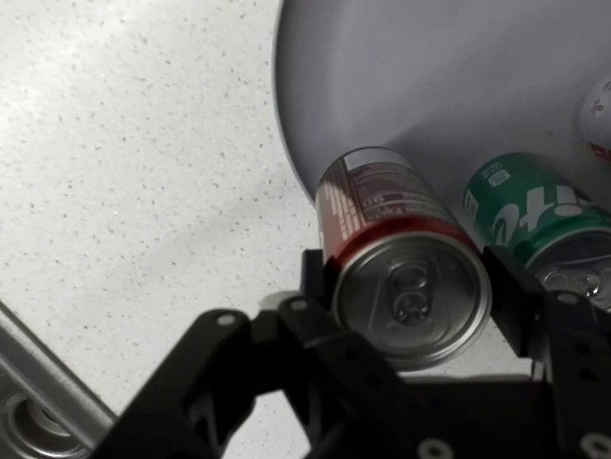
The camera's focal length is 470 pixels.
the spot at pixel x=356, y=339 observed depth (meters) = 0.10
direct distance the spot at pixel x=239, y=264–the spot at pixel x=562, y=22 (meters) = 0.24
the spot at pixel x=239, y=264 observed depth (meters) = 0.32
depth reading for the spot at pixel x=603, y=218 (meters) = 0.19
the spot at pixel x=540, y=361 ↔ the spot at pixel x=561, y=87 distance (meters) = 0.20
